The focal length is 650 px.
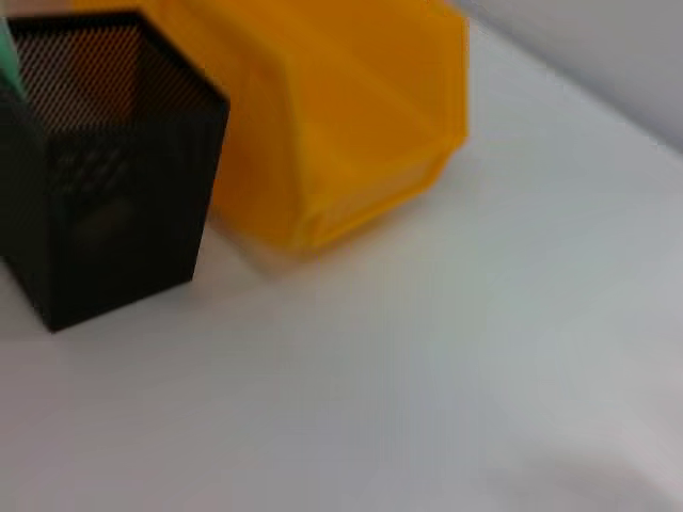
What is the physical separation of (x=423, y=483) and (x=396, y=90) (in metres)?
0.229

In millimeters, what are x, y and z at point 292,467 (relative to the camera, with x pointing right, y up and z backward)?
(-18, -88, -276)

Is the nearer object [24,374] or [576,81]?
[24,374]

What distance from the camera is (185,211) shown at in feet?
0.919

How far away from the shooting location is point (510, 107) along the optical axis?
584 mm

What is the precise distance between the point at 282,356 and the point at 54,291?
106mm

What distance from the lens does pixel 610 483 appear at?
32.3 cm

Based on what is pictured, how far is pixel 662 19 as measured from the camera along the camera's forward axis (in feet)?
1.978

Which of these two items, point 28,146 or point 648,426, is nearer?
point 28,146

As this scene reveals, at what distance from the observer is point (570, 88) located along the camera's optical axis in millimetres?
652

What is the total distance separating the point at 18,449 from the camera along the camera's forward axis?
247 millimetres

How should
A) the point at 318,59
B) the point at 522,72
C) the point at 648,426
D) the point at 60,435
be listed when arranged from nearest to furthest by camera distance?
the point at 60,435
the point at 648,426
the point at 318,59
the point at 522,72

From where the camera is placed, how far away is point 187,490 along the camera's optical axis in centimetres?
25.6

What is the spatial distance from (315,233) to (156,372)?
0.099 metres

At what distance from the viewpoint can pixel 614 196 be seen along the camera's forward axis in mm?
527

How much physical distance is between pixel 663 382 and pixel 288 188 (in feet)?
0.837

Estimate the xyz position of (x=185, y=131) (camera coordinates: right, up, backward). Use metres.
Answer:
(-0.056, 0.048, -0.244)

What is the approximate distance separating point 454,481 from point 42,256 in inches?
7.89

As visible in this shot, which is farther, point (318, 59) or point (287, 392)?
point (318, 59)

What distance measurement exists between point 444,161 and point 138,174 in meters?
0.199

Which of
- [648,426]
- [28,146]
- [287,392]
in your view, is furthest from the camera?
[648,426]

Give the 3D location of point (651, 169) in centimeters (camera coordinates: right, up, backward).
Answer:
(27.9, 7.9, -57.9)

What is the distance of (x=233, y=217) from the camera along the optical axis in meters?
0.356
